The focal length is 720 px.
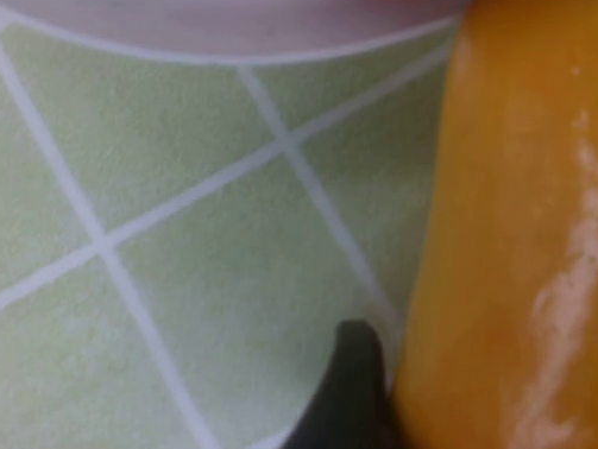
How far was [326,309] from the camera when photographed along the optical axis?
144 mm

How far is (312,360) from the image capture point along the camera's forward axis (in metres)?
0.14

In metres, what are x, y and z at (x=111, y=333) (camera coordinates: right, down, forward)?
(-0.038, 0.022, 0.148)

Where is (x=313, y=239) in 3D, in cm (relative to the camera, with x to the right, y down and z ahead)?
(0.3, 0.3, 14.6)

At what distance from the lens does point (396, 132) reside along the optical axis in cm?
14.6

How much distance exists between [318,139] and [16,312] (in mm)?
72

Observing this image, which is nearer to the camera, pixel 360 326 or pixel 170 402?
pixel 360 326

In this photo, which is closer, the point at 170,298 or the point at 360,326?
the point at 360,326

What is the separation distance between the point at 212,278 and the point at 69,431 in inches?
1.66

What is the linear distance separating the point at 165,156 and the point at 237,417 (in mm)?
56

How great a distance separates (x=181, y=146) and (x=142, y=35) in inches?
0.92

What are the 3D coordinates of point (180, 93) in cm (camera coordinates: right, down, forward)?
(-2.4, -2.7, 14.9)

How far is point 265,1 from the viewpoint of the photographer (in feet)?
0.49

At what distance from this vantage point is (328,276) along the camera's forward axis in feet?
0.47

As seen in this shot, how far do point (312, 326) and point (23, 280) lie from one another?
6.1 cm

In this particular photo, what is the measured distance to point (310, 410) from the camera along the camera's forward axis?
0.285 feet

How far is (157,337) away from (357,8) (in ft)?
0.25

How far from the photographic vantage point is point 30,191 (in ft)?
0.51

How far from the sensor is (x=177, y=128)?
15.0cm

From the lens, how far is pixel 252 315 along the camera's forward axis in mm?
146
